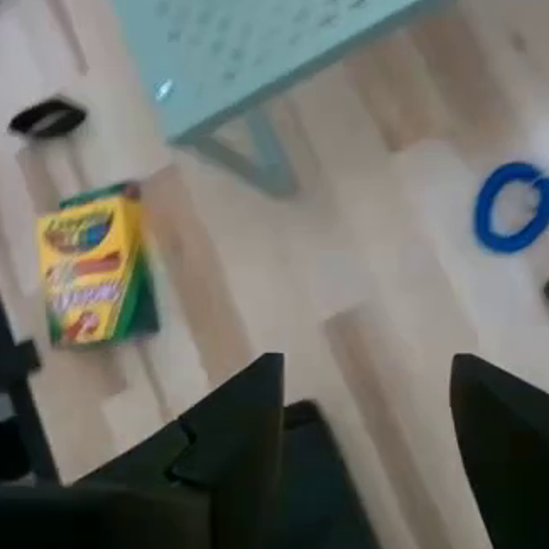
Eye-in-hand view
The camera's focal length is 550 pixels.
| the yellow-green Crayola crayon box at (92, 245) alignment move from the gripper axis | 16.6 cm to the left / 5.6 cm down |
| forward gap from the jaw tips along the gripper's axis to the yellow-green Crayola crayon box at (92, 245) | 27.0 cm |
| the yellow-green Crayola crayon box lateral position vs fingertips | 16.6 cm to the left |
